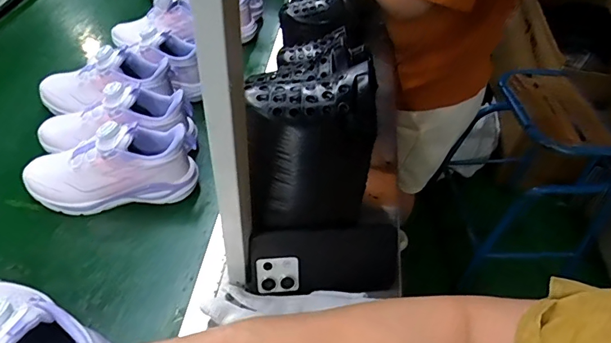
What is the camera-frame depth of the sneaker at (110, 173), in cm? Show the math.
Edge pixels: (23, 182), (192, 158)
True span across the view ~ 22.8 cm
Apparent span = sqrt((192 - 23)**2 + (182 - 158)**2) = 171 px
Focal length ~ 440 px
Depth = focal length * true span / apparent span = 440 * 22.8 / 171 = 58.7 cm
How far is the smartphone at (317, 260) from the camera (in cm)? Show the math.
Edge pixels: (249, 260), (397, 257)
True span across the view ~ 16.8 cm
Apparent span = sqrt((397 - 249)**2 + (260 - 257)**2) = 148 px
Depth = focal length * true span / apparent span = 440 * 16.8 / 148 = 49.9 cm
